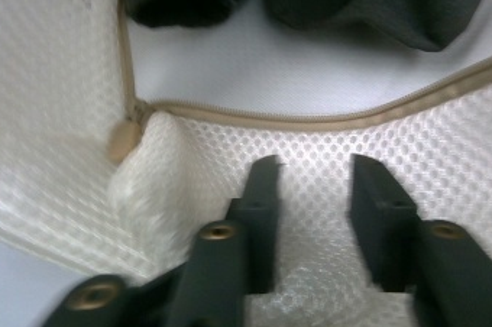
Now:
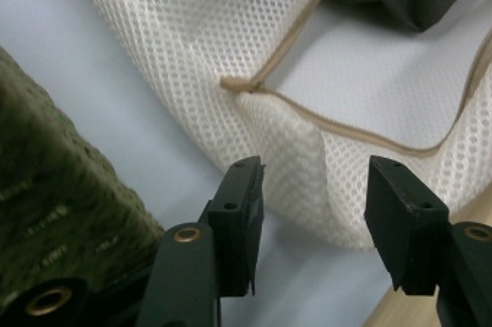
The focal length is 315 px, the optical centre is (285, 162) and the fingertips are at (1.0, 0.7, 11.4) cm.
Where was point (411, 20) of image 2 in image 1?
[421, 33]
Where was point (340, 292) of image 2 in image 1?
out of view
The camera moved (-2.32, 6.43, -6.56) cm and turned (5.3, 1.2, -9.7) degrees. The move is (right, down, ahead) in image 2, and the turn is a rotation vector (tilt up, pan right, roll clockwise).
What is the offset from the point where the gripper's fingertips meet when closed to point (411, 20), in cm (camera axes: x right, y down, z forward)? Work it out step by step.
Same point in image 1: (421, 33)
Lens distortion: small
Corrected for the turn = (421, 33) rotated by (-5.3, -1.2, 9.7) degrees = (426, 90)
Shift in y = 90 - 20 = 70 px
Pixels from centre = 90 - 162 = -72 px
Depth = (focal length * move down - pixels from centre * move ahead) / shift = (315 * 6.43 - (-72) * (-6.56)) / 70 = (2025.45 - 472.32) / 70 = 1553.13 / 70 = 22.2 cm
Right of the camera = (x - centre x) * depth / focal length = (411 - 285) * 22.2 / 315 = 8.9 cm
Down from the camera = (y - centre y) * depth / focal length = (20 - 162) * 22.2 / 315 = -10.0 cm
From the fingertips = (right, down, depth) - fingertips = (8.9, -10.0, 22.2) - (1.0, 0.7, 11.4) = (7.9, -10.7, 10.8) cm
If I closed now, would that point be between the fingertips? no
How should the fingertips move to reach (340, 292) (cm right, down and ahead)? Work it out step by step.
Same point in image 1: out of view, so can't triangulate
Depth by eye: about 12.5 cm
Right of the camera = (x - centre x) * depth / focal length = (340 - 285) * 12.5 / 315 = 2.2 cm
Down from the camera = (y - centre y) * depth / focal length = (292 - 162) * 12.5 / 315 = 5.2 cm
From the fingertips = (right, down, depth) - fingertips = (2.2, 5.2, 12.5) - (1.0, 0.7, 11.4) = (1.2, 4.5, 1.1) cm
If I closed now, would that point be between the fingertips? no
